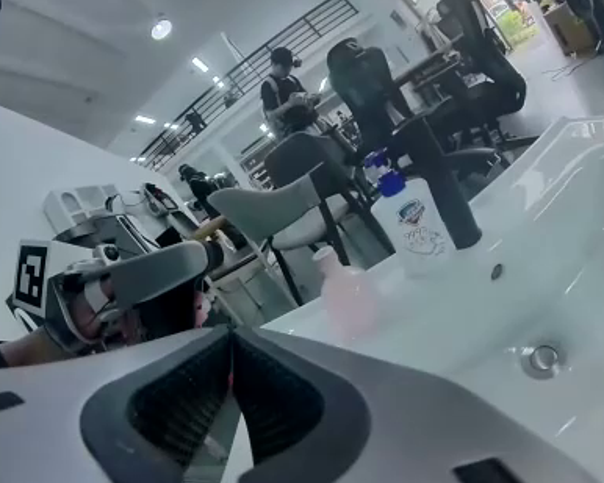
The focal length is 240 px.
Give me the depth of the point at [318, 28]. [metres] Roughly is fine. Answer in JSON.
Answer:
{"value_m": 4.65}
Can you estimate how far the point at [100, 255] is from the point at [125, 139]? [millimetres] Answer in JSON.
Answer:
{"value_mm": 7220}
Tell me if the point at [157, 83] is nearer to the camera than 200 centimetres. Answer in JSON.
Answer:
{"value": false}
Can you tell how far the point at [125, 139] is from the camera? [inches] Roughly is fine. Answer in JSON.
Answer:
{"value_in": 194}
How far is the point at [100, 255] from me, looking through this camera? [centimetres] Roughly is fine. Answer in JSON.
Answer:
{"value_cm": 17}
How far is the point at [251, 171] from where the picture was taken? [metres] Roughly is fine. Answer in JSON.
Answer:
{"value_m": 5.67}
